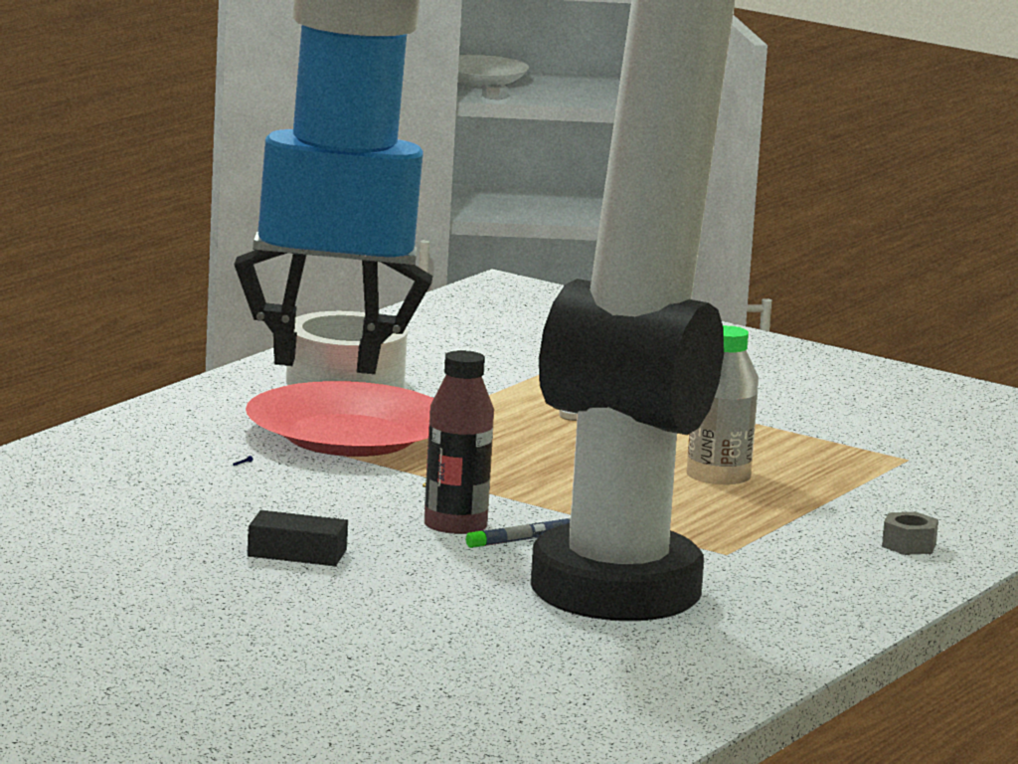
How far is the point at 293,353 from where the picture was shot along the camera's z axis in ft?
7.73

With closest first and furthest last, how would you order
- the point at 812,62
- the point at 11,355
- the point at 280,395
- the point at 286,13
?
the point at 280,395
the point at 286,13
the point at 11,355
the point at 812,62

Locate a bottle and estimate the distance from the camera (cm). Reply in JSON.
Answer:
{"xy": [459, 448], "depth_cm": 293.9}

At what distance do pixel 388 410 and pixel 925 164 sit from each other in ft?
12.40

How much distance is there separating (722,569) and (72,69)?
4.45 m

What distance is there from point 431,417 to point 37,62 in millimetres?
4416

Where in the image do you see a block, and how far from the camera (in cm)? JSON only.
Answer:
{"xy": [297, 537], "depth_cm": 287.4}

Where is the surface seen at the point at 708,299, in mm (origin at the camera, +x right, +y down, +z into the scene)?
(226, -93, 4500)

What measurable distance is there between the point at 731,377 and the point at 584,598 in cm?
34.6

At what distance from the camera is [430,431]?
2.95 metres

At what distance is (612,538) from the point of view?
280.8 cm

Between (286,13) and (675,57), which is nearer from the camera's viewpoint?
(675,57)

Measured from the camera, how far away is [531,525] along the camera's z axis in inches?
116.27

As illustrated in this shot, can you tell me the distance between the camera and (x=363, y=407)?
126.67 inches

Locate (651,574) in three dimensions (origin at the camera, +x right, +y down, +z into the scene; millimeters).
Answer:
(101, 136, 2796)

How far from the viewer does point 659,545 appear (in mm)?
2822

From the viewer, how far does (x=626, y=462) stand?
9.153ft

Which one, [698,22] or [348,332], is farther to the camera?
[348,332]

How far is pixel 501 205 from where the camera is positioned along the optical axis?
15.404 ft
